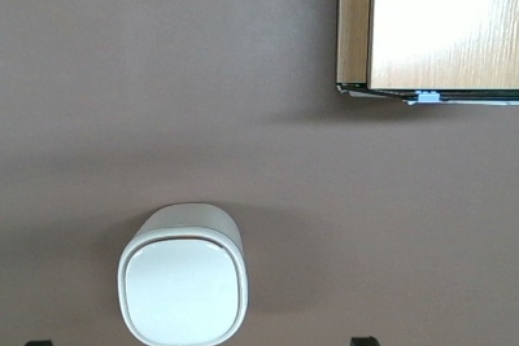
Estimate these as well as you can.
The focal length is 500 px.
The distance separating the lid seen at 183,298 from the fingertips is 0.371 meters.
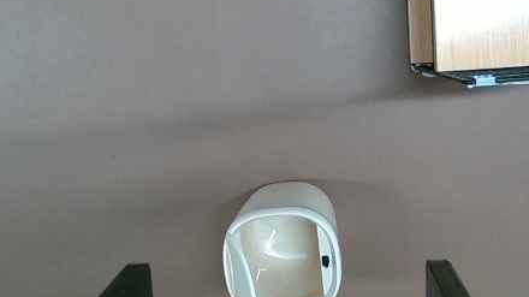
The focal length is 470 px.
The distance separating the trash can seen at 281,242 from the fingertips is 0.387 meters.
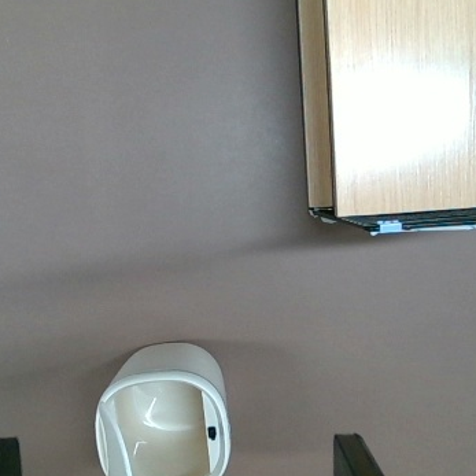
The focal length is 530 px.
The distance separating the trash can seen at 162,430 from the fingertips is 0.390 meters.
